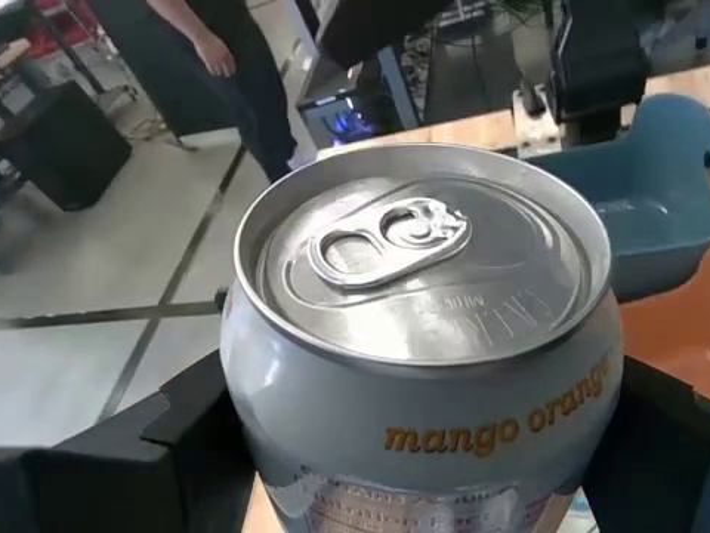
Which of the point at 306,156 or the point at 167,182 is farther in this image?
the point at 167,182

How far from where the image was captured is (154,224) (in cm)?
263.9

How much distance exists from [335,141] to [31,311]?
1.892 metres

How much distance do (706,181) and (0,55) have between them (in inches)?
146.34

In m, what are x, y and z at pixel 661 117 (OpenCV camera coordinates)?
(0.278, -0.135, 0.420)

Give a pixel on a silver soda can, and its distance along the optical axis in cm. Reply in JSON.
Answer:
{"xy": [419, 317], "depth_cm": 6.3}

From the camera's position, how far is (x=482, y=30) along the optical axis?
2.040m

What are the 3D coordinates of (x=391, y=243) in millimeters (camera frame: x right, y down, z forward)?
(6, -3, 72)

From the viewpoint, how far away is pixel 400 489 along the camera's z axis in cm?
5.9

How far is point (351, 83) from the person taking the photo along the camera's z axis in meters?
1.610

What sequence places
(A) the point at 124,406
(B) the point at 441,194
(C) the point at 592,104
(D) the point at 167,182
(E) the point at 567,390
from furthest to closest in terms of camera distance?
(D) the point at 167,182 > (A) the point at 124,406 > (C) the point at 592,104 > (B) the point at 441,194 > (E) the point at 567,390

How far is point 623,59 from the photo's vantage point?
0.424 metres

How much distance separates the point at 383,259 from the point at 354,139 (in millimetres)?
1726

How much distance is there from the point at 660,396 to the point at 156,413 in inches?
2.92

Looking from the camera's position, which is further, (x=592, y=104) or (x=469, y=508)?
(x=592, y=104)

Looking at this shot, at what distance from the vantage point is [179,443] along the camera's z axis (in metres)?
0.060

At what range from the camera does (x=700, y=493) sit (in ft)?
0.191

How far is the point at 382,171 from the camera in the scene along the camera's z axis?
0.088 meters
